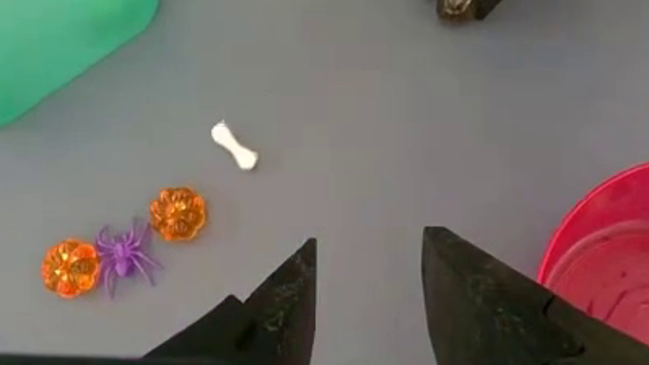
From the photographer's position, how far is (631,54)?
235 millimetres

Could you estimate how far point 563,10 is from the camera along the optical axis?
0.243m

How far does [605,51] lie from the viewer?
236mm

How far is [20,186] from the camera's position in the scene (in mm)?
237

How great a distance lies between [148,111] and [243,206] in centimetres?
6.6

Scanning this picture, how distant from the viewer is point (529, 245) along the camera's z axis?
0.216m

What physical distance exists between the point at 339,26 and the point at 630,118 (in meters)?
0.134

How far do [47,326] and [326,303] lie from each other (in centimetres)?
11.8

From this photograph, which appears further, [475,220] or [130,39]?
[130,39]

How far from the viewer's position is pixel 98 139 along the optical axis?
241 mm

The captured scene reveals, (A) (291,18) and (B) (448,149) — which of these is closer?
(B) (448,149)

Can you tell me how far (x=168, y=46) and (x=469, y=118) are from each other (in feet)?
0.480

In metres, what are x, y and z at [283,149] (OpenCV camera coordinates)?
(-0.018, -0.015, 0.234)

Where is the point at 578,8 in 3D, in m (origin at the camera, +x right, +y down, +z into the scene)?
(0.117, -0.080, 0.243)

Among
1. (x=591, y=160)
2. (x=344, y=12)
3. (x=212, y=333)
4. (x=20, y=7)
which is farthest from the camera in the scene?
(x=344, y=12)

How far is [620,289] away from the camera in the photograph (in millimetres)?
206

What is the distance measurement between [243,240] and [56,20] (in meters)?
0.121

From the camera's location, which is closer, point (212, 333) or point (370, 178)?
point (212, 333)

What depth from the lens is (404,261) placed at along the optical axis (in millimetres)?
217

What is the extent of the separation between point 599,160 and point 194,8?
199 mm

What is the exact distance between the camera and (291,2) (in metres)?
0.255

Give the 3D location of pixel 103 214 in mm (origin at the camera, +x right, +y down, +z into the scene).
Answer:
(-98, 14, 231)

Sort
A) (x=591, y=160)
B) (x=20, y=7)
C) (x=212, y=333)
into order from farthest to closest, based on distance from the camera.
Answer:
(x=591, y=160), (x=20, y=7), (x=212, y=333)
